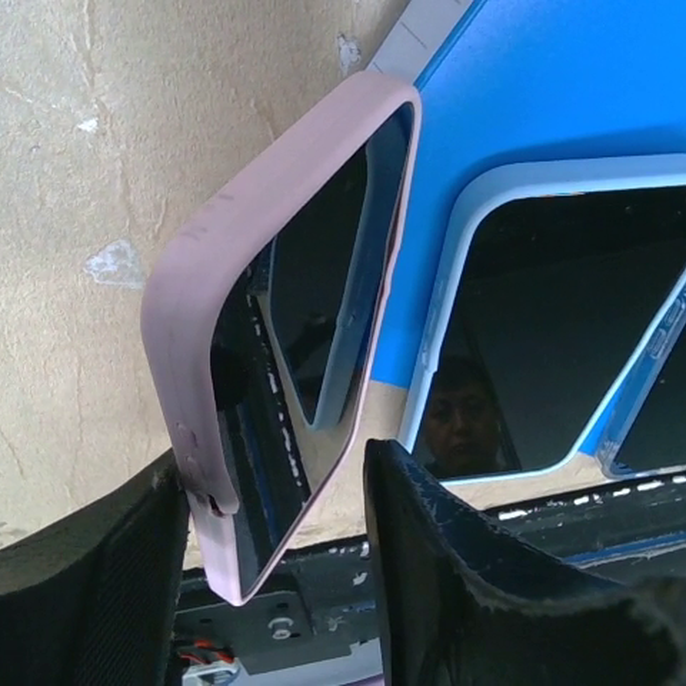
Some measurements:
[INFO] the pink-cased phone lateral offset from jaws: left by 0.5 cm
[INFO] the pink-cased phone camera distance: 10.0 cm
